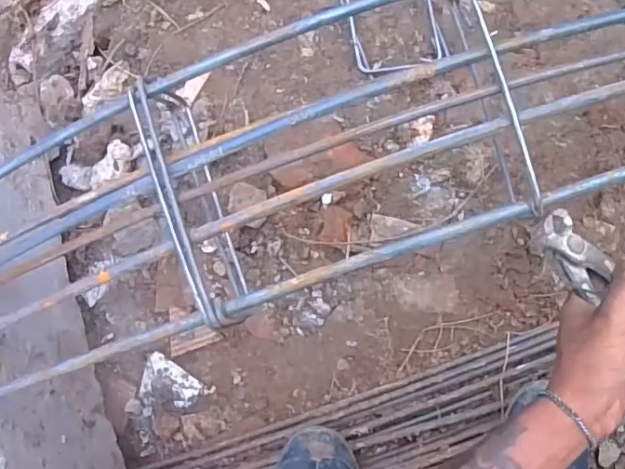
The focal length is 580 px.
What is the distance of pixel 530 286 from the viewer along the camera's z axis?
22.98 inches

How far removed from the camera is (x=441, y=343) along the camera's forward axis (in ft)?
1.932

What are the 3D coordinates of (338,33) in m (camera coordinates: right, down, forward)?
(0.026, -0.226, 0.614)

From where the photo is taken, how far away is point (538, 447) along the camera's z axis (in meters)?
0.303

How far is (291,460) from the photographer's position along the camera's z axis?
1.752 feet

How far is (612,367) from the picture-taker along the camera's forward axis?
30.1 centimetres

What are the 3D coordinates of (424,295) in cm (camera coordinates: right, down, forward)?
(11.9, 6.4, 59.9)

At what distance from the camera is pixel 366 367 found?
0.599 meters

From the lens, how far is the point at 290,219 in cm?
61.7

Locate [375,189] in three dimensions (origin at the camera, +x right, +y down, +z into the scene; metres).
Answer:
(0.066, -0.047, 0.603)

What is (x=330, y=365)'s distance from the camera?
1.999ft

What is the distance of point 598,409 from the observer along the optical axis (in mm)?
302
